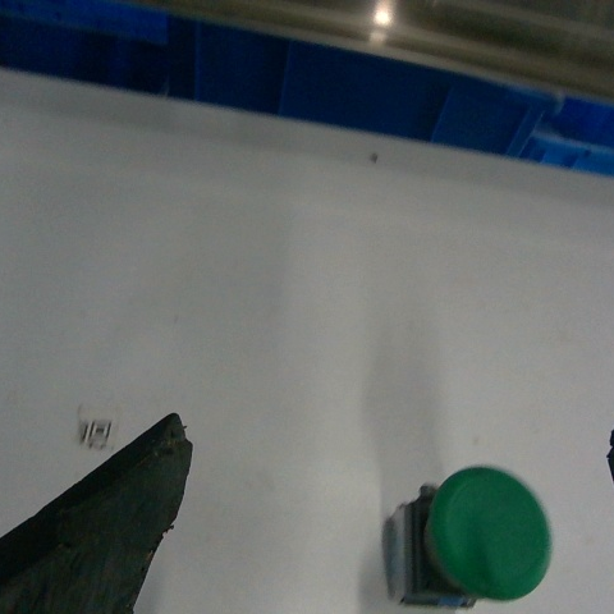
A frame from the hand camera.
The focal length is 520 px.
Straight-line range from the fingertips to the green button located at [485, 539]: 6.4 cm.
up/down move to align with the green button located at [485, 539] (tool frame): 5.5 cm down.
